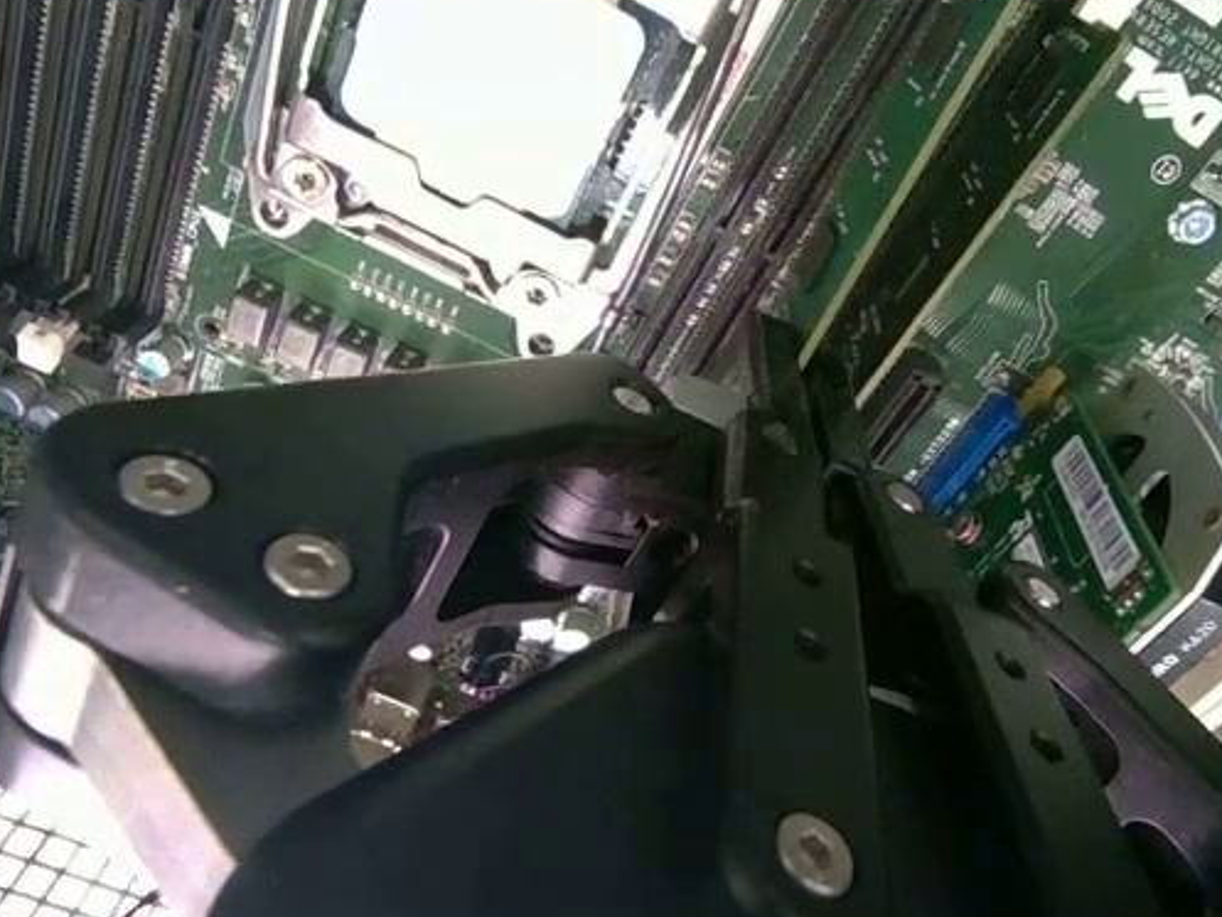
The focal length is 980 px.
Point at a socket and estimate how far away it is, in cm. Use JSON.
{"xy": [507, 52], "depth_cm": 16.0}
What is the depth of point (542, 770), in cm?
6.8
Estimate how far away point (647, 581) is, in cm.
11.3
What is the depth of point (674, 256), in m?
0.184
